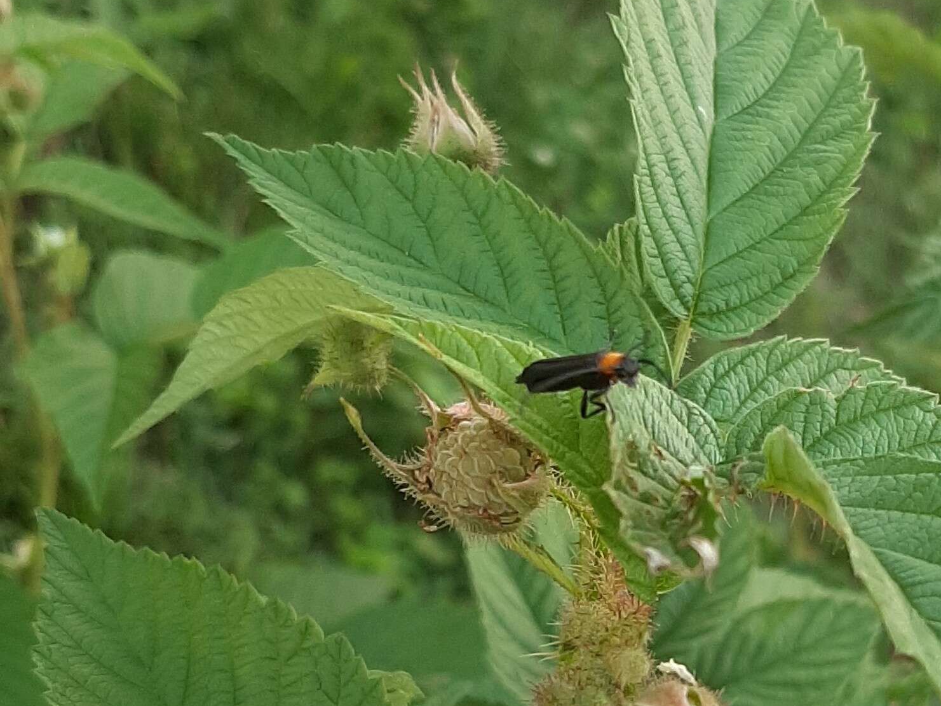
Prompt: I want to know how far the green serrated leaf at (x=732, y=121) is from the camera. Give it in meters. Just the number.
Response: 0.176

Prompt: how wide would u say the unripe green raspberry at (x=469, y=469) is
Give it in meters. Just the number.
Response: 0.011

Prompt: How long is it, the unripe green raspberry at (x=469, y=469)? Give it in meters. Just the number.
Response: 0.019

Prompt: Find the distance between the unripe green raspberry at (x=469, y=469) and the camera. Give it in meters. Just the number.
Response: 0.155

